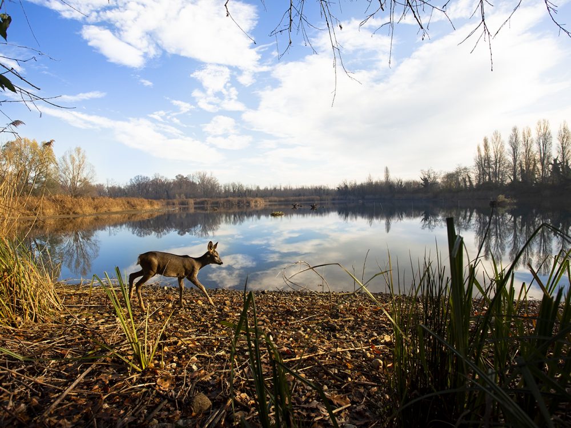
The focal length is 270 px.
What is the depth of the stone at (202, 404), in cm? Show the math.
Opposite edges: (200, 392), (200, 414)
Actual span ≈ 16.5 cm
Span in pixels = 414 − 392 = 22 px
Depth = focal length × actual span ÷ span in pixels = 270 × 16.5 ÷ 22 = 202.5 cm
